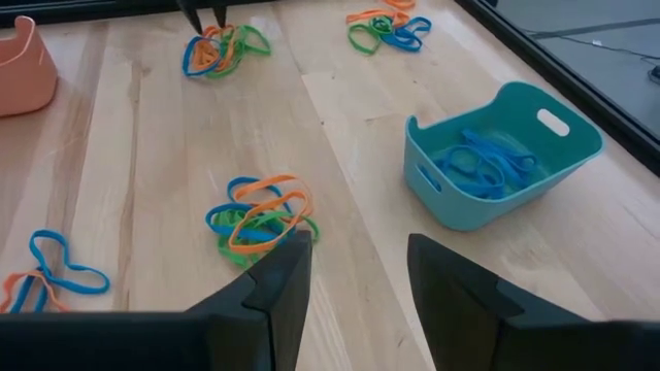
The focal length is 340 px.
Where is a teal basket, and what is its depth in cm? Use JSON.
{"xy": [505, 122], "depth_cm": 34.0}
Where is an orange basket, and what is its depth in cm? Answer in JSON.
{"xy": [28, 71], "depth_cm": 33.0}
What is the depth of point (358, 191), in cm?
30.6
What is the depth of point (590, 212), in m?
0.300
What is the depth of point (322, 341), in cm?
22.7
